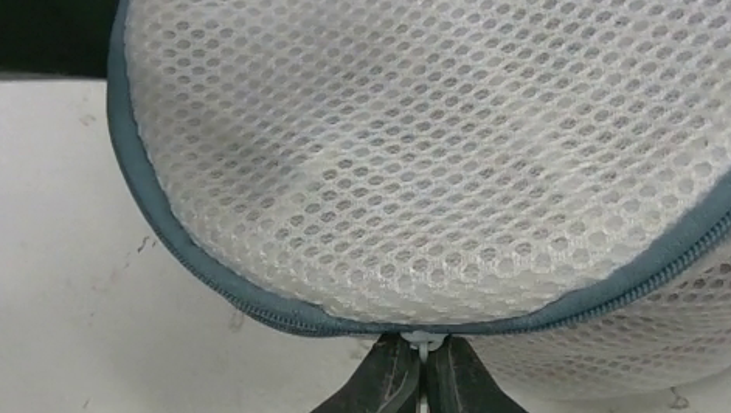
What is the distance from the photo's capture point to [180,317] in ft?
0.95

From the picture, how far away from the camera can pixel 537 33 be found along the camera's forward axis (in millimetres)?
151

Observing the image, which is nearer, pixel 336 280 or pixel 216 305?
pixel 336 280

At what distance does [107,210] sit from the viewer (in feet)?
1.07

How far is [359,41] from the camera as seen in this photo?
0.536 ft

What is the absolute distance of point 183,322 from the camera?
0.950ft

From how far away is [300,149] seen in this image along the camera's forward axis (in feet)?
0.51

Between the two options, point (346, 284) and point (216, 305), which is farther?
point (216, 305)

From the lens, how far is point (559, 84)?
0.15m

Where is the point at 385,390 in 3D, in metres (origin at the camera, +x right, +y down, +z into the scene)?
(0.003, 0.030, 0.106)

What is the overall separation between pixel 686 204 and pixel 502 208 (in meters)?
0.04

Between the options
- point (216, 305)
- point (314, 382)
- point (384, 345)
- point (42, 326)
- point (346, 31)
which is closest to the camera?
point (384, 345)

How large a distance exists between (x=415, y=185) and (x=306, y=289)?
0.104 feet

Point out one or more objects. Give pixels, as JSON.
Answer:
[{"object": "round mesh laundry bag", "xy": [481, 114]}]

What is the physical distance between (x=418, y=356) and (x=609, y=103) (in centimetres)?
6.6

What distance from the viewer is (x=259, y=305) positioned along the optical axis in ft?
0.46

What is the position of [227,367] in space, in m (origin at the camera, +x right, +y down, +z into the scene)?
(-0.055, 0.065, 0.274)

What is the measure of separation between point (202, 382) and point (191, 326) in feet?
0.08
